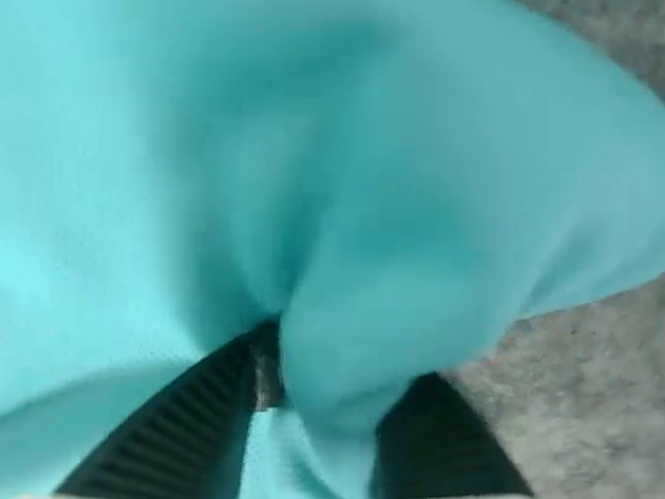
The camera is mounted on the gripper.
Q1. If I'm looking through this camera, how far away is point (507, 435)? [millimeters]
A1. The depth is 124 mm.

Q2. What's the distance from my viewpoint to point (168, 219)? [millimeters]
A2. Roughly 118 mm.

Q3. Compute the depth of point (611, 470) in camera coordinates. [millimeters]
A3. 126 mm, roughly.

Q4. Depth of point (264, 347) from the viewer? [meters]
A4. Depth: 0.122 m.

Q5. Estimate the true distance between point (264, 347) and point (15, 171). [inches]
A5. My estimate is 2.6 in.

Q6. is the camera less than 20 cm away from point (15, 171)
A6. yep

